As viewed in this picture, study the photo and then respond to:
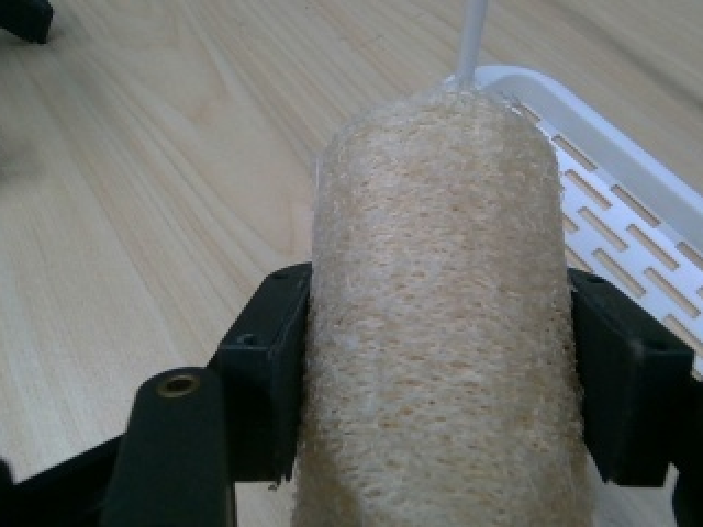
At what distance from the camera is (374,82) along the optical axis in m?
0.22

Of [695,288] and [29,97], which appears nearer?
[695,288]

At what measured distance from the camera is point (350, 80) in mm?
218

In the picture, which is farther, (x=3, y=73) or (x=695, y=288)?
(x=3, y=73)

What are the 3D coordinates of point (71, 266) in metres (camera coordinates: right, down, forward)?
(-0.101, 0.001, 0.180)

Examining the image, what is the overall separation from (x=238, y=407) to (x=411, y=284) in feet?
0.10

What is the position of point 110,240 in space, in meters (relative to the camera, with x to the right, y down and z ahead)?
(-0.089, -0.009, 0.184)

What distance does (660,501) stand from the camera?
0.12 meters

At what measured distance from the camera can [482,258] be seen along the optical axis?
6.2 centimetres

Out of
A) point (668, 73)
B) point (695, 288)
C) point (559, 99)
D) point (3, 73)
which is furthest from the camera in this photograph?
point (3, 73)

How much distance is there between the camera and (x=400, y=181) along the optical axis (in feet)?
0.22

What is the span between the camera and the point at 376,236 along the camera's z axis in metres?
0.07

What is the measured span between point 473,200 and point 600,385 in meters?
0.03

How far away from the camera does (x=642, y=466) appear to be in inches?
2.49

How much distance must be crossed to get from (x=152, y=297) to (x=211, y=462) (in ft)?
0.43

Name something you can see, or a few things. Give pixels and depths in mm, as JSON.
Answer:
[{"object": "tray", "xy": [688, 264], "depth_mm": 161}]

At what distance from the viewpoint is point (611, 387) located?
0.209 feet

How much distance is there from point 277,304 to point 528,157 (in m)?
0.04
